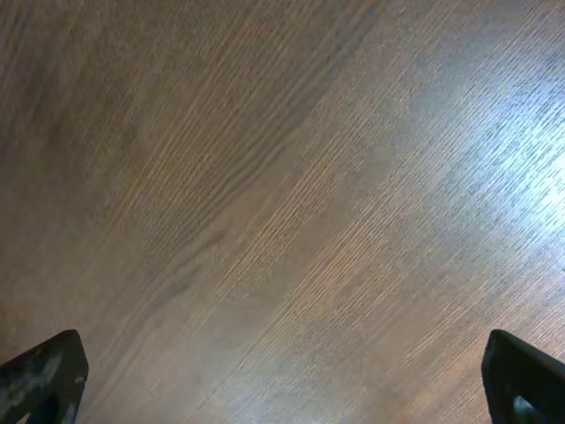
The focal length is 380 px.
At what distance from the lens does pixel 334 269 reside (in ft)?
0.94

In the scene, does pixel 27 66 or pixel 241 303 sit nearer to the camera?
pixel 27 66

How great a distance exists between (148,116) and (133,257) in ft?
0.35

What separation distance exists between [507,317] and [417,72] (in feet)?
0.68

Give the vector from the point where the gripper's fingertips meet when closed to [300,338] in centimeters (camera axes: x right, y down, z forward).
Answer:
(1.4, 6.8, 21.6)

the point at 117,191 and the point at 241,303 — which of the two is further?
the point at 241,303

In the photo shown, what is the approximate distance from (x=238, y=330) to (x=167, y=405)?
10.6 cm

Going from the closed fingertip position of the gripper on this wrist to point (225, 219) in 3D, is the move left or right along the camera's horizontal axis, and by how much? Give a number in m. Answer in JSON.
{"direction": "left", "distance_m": 0.042}

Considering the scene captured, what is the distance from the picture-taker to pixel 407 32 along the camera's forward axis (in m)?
0.23

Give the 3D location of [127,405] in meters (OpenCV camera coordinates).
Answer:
(-0.138, 0.172, 0.340)

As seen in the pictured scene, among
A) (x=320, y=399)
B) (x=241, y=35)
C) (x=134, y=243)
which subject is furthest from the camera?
(x=320, y=399)

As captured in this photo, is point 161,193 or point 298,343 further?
point 298,343

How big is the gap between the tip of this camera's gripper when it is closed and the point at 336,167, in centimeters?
18.1

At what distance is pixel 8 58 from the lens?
0.24 metres

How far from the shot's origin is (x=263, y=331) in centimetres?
30.9

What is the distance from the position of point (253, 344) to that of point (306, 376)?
0.181 ft

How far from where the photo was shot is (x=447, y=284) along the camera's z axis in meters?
0.29

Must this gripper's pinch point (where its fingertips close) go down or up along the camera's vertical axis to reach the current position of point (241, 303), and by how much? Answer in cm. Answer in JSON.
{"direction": "down", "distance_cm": 3.7}

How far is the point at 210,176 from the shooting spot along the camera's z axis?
0.26m

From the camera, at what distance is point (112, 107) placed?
250 mm

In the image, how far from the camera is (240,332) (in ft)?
1.02

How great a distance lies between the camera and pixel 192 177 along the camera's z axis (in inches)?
10.43

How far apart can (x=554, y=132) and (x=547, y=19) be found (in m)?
0.07

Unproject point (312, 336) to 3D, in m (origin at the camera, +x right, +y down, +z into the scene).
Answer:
(0.025, 0.101, 0.310)

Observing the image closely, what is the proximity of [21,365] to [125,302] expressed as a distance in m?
0.25

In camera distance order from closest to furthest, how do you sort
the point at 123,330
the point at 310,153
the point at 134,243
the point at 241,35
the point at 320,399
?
the point at 241,35
the point at 310,153
the point at 134,243
the point at 123,330
the point at 320,399

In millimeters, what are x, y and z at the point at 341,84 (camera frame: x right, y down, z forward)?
(38, -81, 241)
